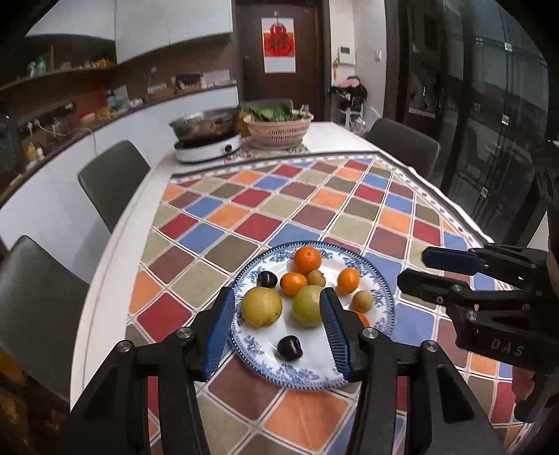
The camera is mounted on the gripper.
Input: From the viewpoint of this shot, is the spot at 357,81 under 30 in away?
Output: no
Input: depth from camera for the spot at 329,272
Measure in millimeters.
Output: 301 mm
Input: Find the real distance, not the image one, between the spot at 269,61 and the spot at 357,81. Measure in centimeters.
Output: 90.4 cm
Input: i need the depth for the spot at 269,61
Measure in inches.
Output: 64.1 in
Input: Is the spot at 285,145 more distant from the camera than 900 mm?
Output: no
